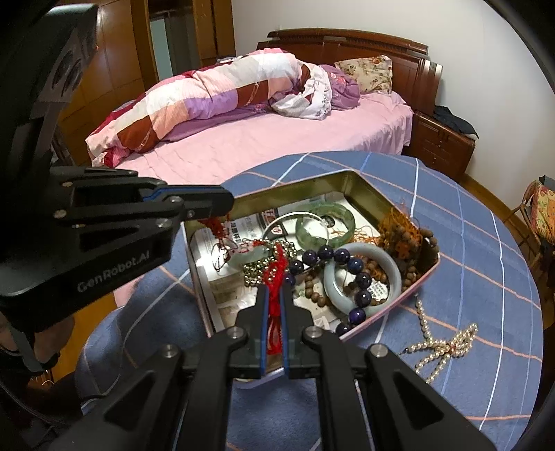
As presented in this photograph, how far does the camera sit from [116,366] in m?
0.129

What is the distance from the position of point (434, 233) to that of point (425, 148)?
1.508 metres

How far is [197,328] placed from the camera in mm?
157

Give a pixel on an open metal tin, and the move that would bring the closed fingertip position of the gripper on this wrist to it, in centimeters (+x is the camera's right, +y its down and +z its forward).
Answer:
[347, 184], offset (9.3, -10.1, 11.4)

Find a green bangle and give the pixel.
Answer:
(343, 212)

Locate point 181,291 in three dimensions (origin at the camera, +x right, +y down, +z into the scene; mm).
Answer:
(-82, 50, 179)

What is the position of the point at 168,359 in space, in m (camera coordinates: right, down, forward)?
(-0.035, 0.042, 0.059)

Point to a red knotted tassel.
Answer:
(274, 278)

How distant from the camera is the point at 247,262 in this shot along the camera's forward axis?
0.616 ft

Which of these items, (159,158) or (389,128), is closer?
(159,158)

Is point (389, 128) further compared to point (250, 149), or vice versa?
point (389, 128)

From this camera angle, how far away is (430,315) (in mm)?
155

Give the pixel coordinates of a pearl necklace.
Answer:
(444, 343)

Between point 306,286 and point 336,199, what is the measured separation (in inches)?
4.94

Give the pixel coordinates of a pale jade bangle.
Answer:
(333, 288)

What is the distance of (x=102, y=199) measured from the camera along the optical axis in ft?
0.308

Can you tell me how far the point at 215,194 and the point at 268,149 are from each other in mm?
571

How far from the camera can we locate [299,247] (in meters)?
0.211

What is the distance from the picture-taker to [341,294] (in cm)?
15.4

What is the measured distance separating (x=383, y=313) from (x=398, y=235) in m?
0.075

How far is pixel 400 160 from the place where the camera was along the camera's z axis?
31.0 centimetres

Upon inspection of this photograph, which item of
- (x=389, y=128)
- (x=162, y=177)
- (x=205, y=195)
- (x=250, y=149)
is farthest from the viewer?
(x=389, y=128)

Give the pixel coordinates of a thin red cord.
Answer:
[217, 227]
